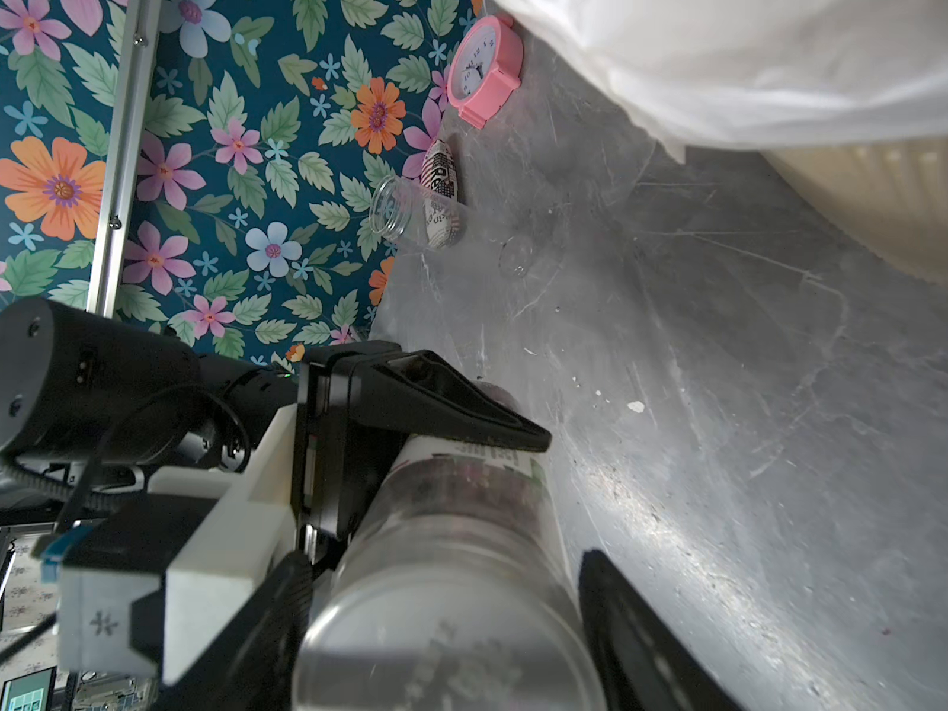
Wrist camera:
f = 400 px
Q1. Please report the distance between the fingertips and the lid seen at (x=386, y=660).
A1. 2.2 cm

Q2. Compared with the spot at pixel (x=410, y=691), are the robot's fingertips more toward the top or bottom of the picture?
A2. top

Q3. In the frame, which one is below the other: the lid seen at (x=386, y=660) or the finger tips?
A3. the lid seen at (x=386, y=660)

